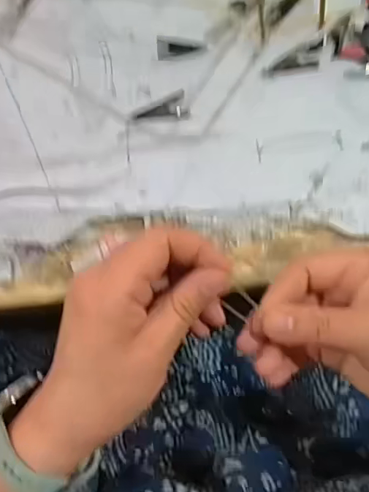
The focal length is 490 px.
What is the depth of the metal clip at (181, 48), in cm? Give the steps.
Endpoints: (156, 48), (205, 48)
Physical size ≈ 3.6 cm
Size in pixels = 205 - 156 = 49 px
Distance = focal length × physical size / size in pixels = 490 × 3.6 / 49 = 36.0 cm
